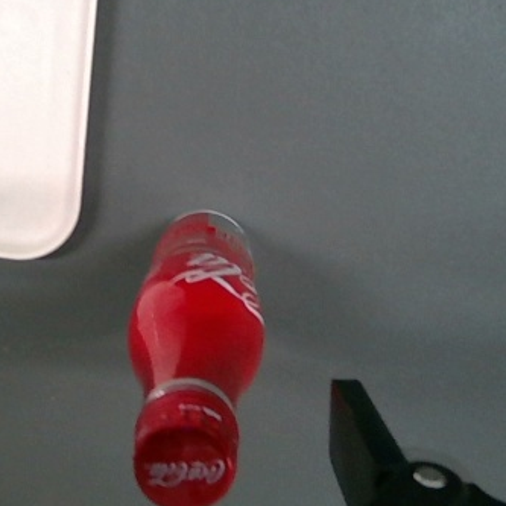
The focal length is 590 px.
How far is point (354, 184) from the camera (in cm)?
31.9
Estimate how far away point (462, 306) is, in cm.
33.0
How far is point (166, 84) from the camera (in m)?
0.313
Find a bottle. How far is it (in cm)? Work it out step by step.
Position in the image: (196, 335)
Endpoints: (132, 361), (260, 361)
Size in the image = 260 - 132 = 128 px
Real size ≈ 4.6 cm
Distance from the camera = focal length · real size / size in the image = 590 · 4.6 / 128 = 21.2 cm
